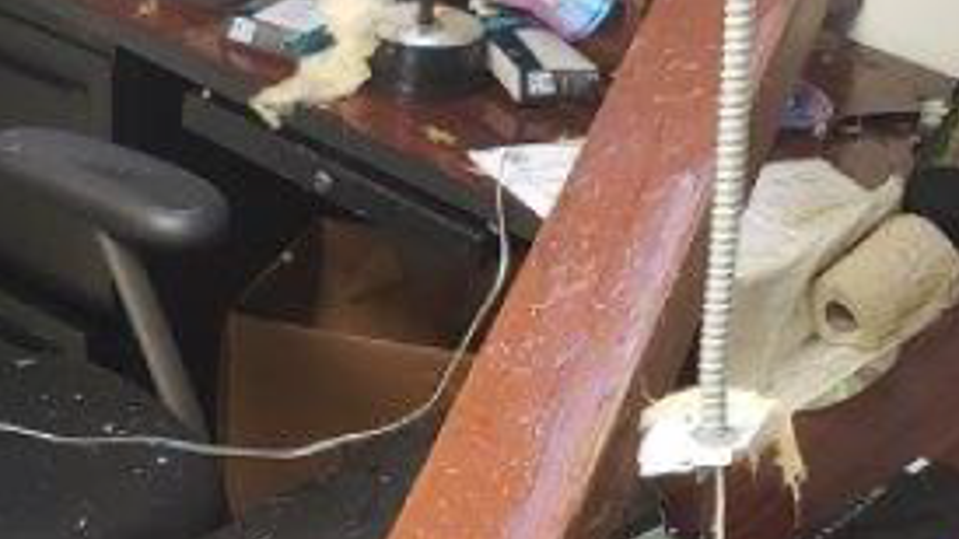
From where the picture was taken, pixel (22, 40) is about 239 centimeters away.
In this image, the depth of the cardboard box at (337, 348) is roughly 235 centimeters.
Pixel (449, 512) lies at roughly 132 centimeters from the camera.
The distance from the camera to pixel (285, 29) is 227 centimeters.
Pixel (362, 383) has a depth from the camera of 235 centimeters.
